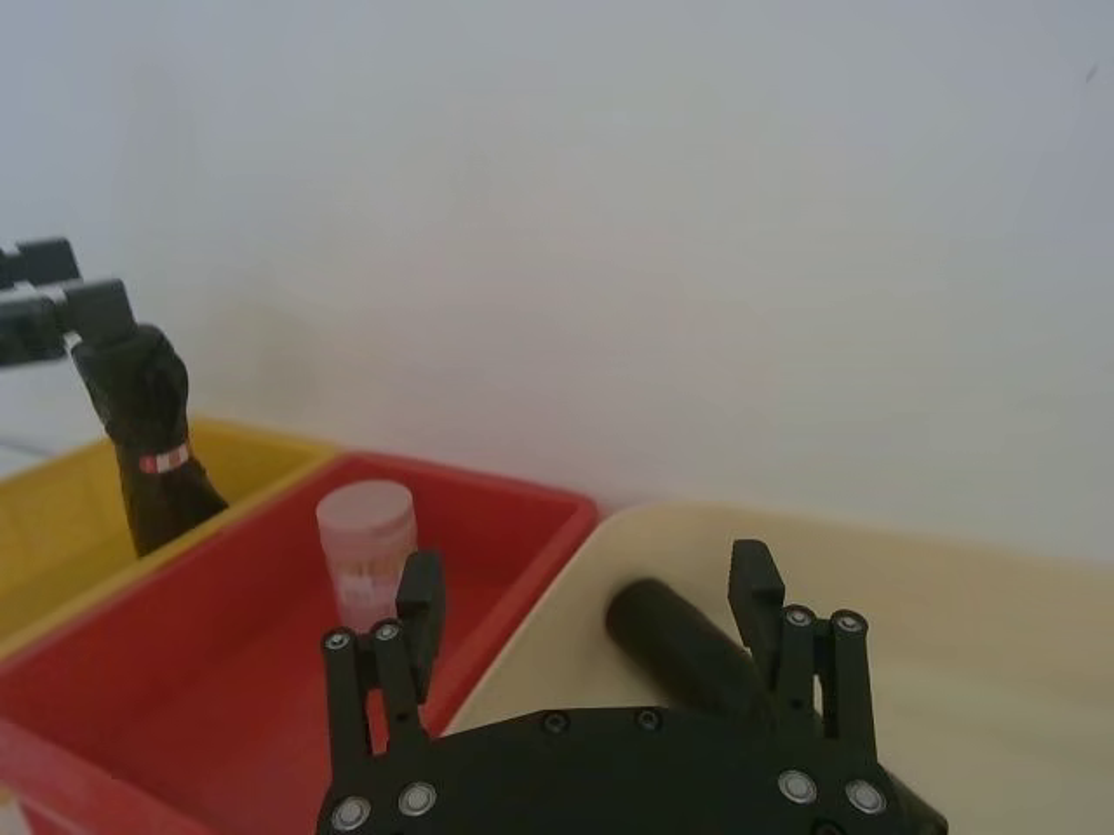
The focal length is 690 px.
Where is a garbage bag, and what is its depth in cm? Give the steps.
Position in the image: (671, 630)
Endpoints: (660, 688), (716, 626)
Span in pixels = sqrt((716 - 660)**2 + (688 - 626)**2) = 84 px
True span ~ 3.9 cm
Distance = focal length * true span / span in pixels = 690 * 3.9 / 84 = 32.0 cm
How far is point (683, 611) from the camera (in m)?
0.34
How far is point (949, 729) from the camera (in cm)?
31.1
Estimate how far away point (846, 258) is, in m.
0.30
